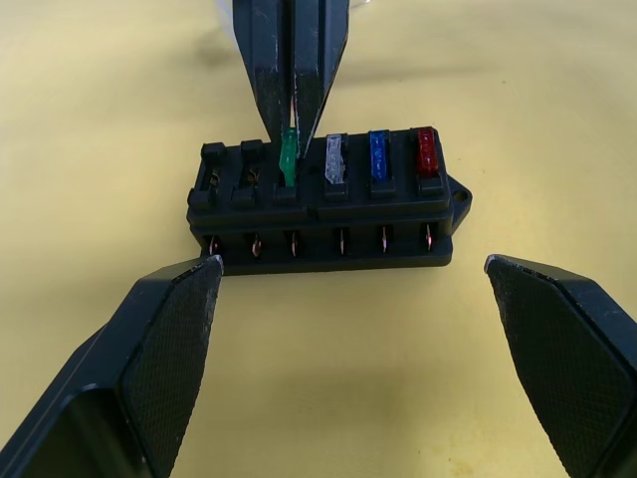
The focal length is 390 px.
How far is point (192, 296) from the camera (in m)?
0.08
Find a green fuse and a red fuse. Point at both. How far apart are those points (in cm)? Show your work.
Green fuse: at (289, 149), depth ≈ 13.2 cm
Red fuse: at (428, 158), depth ≈ 13.1 cm
Offset in the image plane ≈ 4.7 cm
Depth offset = 13.2 - 13.1 = 0.1 cm
Distance = √(offset in the image plane² + depth offset²) = √(4.7² + 0.1²) = 4.7 cm
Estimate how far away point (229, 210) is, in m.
0.14
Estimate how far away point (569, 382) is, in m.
0.07
